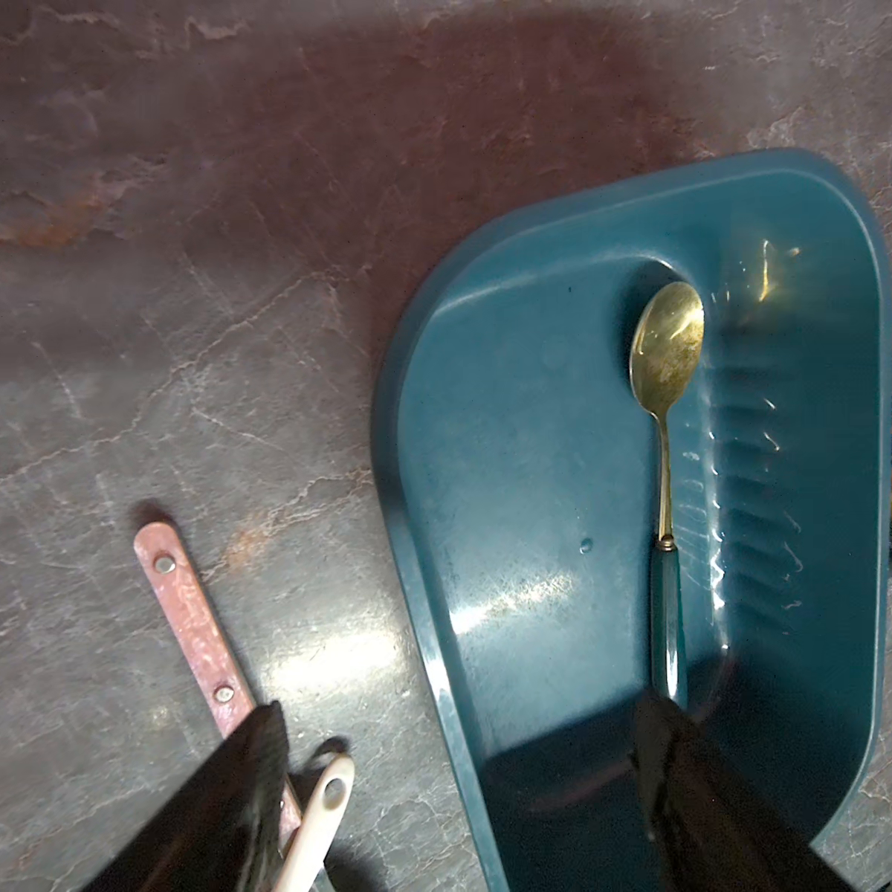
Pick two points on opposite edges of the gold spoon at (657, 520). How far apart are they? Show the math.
True span ≈ 16.8 cm
Edges: (650, 678), (669, 284)
Span in the image = √((669 − 650)² + (678 − 284)²) = 394 px
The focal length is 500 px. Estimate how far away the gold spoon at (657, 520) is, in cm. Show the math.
Depth = focal length × true span / span in the image = 500 × 16.8 / 394 = 21.3 cm
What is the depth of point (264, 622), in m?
0.174
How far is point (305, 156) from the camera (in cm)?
15.1
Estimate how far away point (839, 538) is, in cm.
19.6
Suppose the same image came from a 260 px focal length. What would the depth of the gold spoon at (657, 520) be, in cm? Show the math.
Depth = focal length × true span / span in the image = 260 × 16.8 / 394 = 11.1 cm
